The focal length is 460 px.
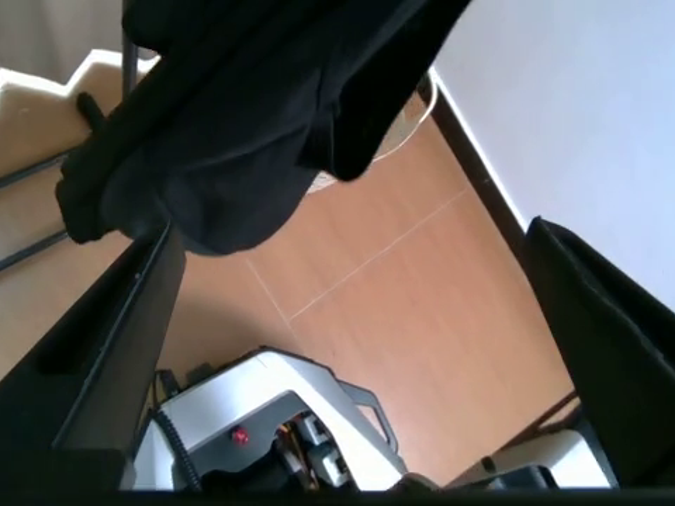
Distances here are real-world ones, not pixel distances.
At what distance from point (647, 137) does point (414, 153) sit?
65.9 centimetres

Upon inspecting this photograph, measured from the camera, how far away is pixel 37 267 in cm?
103.4

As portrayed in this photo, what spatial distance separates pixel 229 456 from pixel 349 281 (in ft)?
2.028

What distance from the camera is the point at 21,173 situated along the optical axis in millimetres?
1046

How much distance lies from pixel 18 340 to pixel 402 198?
1116mm

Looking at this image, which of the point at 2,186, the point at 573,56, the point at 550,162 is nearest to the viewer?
the point at 2,186

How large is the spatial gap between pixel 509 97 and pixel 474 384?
0.884m

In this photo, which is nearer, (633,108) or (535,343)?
(633,108)

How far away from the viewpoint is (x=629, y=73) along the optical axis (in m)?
1.127

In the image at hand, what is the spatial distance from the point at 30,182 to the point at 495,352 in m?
1.411

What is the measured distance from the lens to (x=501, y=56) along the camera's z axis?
134.5 cm

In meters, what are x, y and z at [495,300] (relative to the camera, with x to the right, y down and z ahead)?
(0.535, 0.158, 1.570)

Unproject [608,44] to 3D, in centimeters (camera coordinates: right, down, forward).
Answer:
(65.5, -50.6, 112.8)

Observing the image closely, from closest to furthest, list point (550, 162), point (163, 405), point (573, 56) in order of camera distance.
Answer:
point (163, 405) < point (573, 56) < point (550, 162)

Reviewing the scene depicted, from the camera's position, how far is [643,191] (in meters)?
1.244

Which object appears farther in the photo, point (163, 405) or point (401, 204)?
point (401, 204)

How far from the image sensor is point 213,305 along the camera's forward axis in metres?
1.183

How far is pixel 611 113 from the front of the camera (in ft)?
3.949

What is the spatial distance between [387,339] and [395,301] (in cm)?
12.0

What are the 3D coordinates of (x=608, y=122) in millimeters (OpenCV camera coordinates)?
(709, -341, 1222)

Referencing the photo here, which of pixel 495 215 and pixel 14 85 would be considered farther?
pixel 495 215

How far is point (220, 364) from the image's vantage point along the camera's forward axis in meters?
1.158

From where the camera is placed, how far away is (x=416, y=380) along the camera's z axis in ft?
4.512
